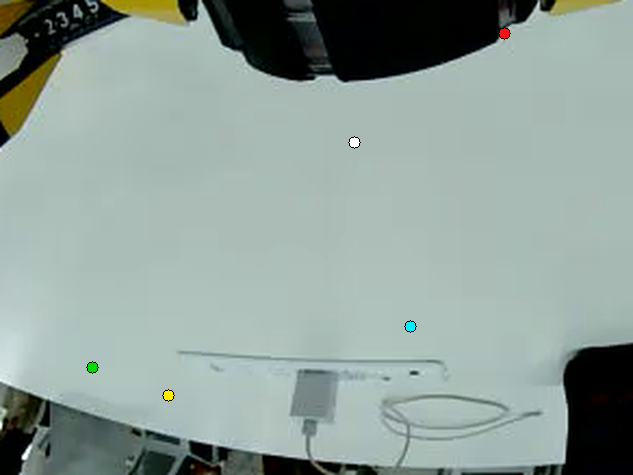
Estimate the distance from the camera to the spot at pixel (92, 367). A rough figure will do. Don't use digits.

Twenty-seven inches.

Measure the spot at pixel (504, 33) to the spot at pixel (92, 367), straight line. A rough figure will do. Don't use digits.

Twenty-nine inches.

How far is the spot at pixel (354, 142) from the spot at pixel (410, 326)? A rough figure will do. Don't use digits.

Seven inches.

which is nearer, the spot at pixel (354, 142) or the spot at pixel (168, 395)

The spot at pixel (354, 142).

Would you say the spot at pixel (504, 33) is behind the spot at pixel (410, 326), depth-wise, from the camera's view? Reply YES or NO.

NO.

